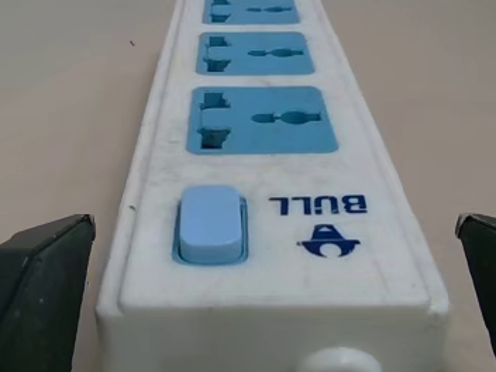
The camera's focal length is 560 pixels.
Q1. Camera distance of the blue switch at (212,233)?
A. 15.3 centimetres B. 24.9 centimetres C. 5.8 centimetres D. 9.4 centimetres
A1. D

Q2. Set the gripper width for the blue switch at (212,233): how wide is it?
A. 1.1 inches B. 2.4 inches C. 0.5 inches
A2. C

